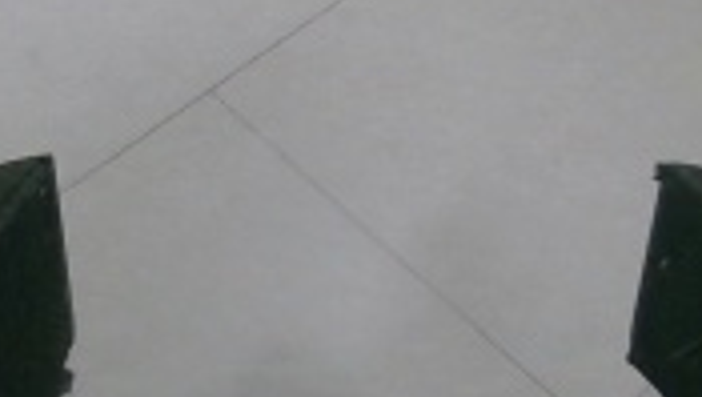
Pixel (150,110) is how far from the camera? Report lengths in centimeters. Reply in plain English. In camera coordinates, pixel (150,110) has a depth of 16 centimeters.
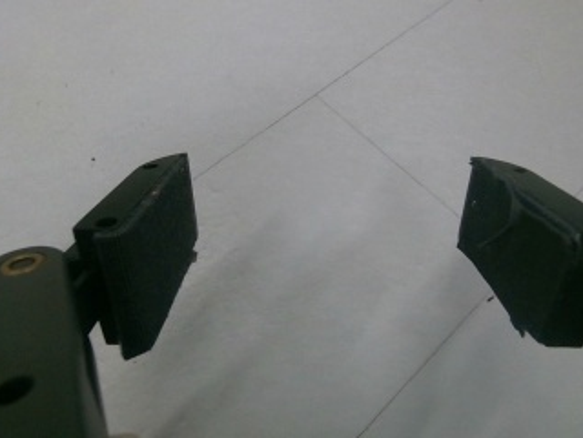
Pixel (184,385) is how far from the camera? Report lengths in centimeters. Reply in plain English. In camera coordinates, pixel (184,385) has a depth of 11 centimeters.
